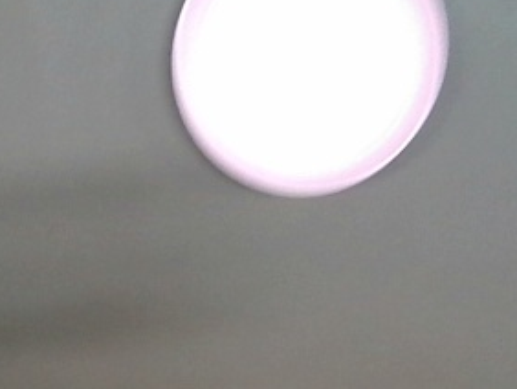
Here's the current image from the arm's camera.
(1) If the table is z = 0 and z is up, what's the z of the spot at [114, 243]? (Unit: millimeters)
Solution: around 0 millimetres
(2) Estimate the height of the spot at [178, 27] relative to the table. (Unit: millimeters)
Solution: around 15 millimetres
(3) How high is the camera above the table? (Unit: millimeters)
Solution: around 564 millimetres
